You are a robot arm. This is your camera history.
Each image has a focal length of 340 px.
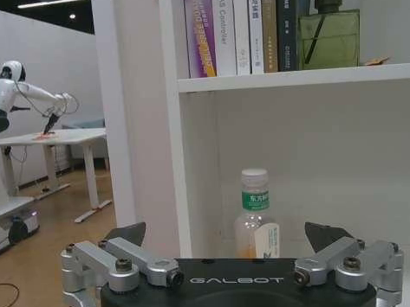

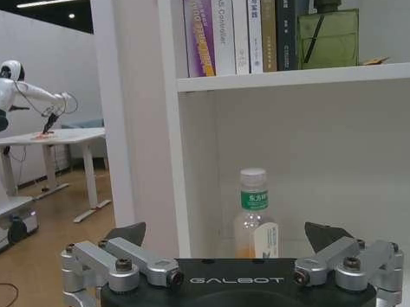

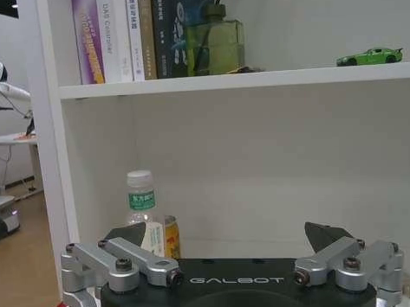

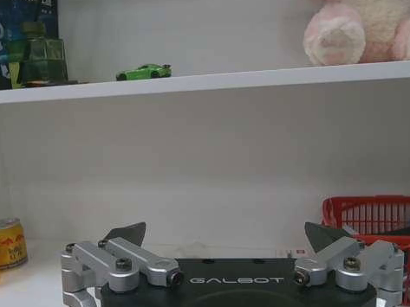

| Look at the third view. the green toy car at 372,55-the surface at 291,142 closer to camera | The green toy car at 372,55 |
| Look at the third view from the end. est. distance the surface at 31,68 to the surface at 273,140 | 460 cm |
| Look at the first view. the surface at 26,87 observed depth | 274 cm |
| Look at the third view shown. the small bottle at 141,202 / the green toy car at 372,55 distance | 40 cm |
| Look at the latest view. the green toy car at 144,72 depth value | 49 cm |
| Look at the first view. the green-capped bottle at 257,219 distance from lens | 51 cm |
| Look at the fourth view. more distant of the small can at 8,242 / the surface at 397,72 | The small can at 8,242 |
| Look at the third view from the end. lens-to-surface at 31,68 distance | 446 cm |
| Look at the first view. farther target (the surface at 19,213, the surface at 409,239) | The surface at 19,213 |
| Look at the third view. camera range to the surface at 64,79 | 52 cm |
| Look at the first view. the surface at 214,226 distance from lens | 68 cm |
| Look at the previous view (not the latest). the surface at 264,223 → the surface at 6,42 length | 475 cm |
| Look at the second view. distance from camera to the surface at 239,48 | 50 cm |
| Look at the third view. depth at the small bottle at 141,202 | 54 cm |
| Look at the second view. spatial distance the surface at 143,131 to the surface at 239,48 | 35 cm |
